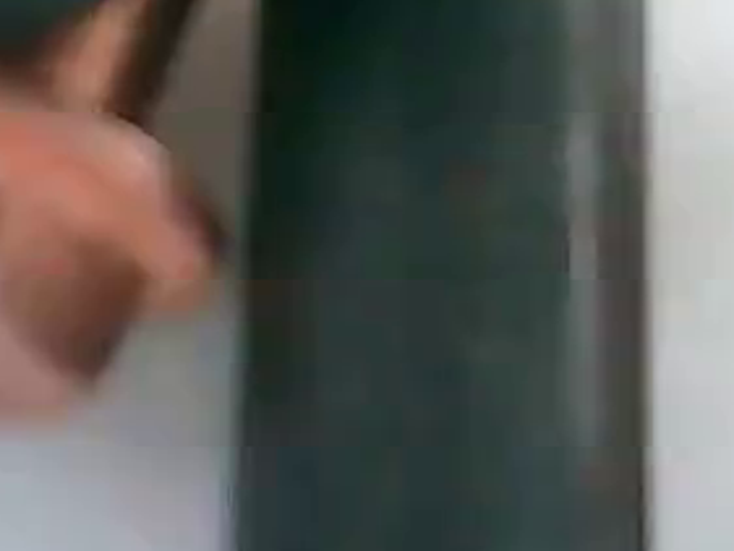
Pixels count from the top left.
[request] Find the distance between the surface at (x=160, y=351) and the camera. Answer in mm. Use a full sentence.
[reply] Relative to the camera, the surface at (x=160, y=351) sits at a depth of 156 mm.
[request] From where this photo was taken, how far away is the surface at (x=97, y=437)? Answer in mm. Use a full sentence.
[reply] The surface at (x=97, y=437) sits 161 mm from the camera.
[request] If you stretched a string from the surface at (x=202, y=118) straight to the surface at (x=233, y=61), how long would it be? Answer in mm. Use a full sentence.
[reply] Measured in 3D, the distance from the surface at (x=202, y=118) to the surface at (x=233, y=61) is 8 mm.
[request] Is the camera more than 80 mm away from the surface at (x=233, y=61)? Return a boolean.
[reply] true
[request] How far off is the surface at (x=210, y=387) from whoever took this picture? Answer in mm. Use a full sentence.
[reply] The range from the camera to the surface at (x=210, y=387) is 158 mm.
